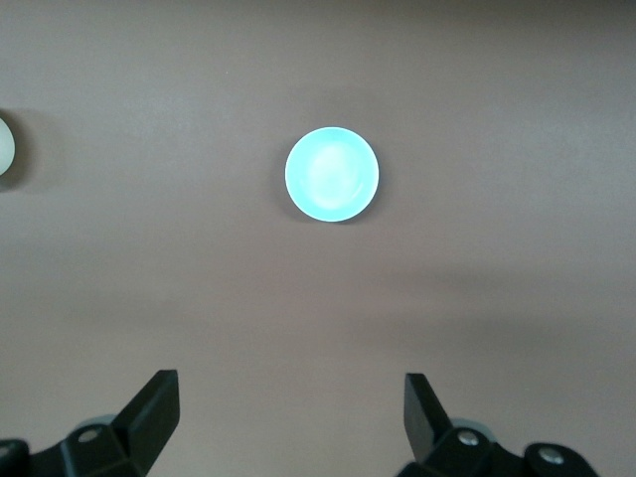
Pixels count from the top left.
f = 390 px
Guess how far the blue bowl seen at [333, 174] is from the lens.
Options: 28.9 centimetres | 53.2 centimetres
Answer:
53.2 centimetres
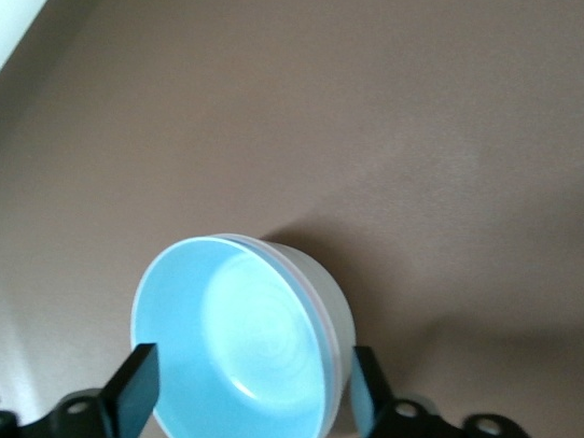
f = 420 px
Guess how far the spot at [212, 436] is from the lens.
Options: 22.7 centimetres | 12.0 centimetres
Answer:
22.7 centimetres
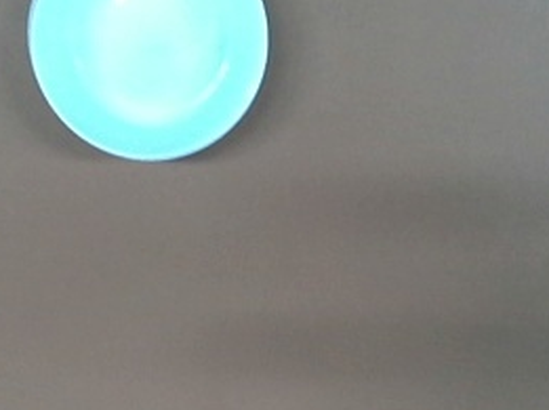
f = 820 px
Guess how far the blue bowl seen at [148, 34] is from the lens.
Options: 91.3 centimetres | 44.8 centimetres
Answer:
44.8 centimetres
